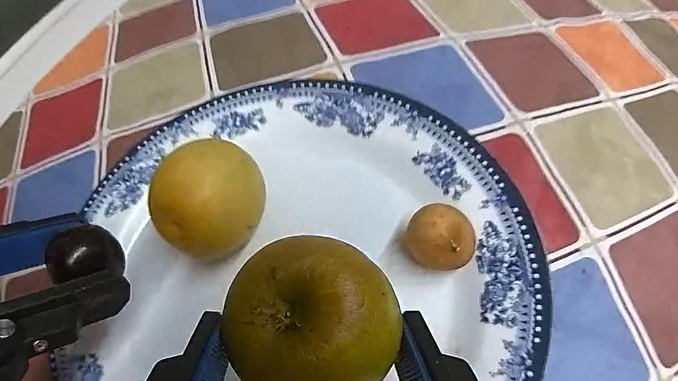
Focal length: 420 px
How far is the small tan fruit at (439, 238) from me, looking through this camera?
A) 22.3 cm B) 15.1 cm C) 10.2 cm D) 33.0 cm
B
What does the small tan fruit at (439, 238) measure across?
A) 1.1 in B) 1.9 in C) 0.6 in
A
